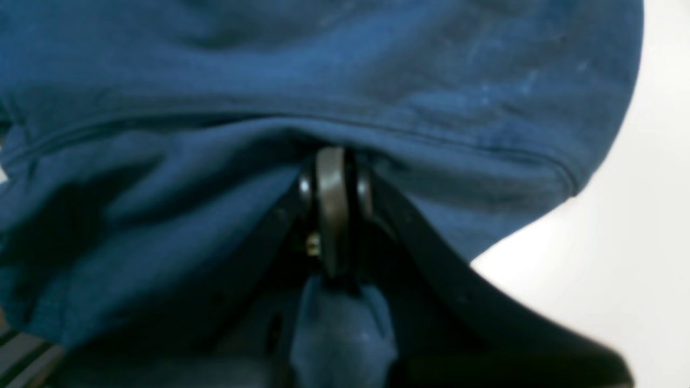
As far as I can tell, pixel column 685, row 144 is 11.8 cm from the camera.
Measured in 3D, the distance from pixel column 208, row 316 to pixel column 461, row 279 is 4.9 cm.
In this image, the depth of pixel column 208, row 316 is roughly 5.1 cm.
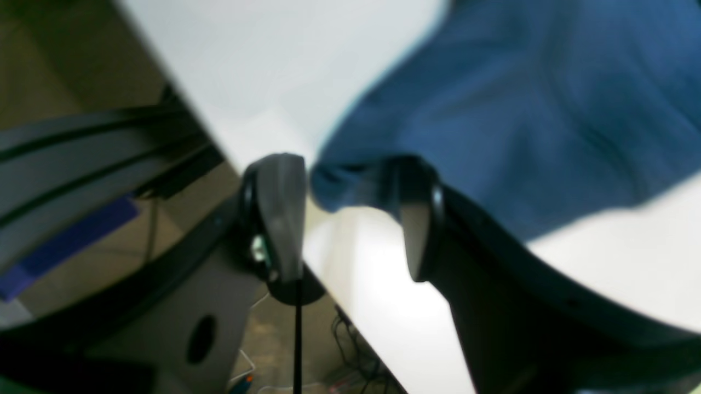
As far as I can tell, pixel column 299, row 33 is 13.1 cm from the camera.
Measured in 3D, the distance from pixel column 223, row 71 to pixel column 443, row 119 is 10.7 cm.
In this image, the depth of pixel column 424, row 144 is roughly 15.5 cm.
